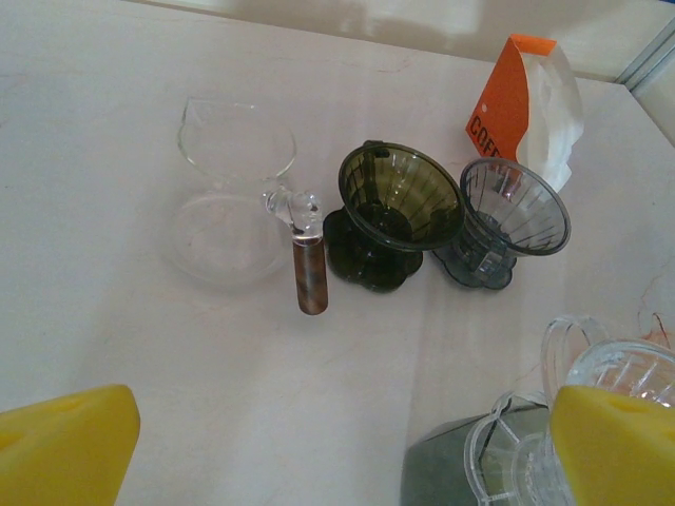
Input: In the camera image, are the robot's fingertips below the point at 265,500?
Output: no
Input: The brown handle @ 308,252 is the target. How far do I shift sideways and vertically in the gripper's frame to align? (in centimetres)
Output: 2.2 cm left; 4.5 cm down
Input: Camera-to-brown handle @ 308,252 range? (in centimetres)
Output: 27.0 cm
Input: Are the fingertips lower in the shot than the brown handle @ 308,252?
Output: yes
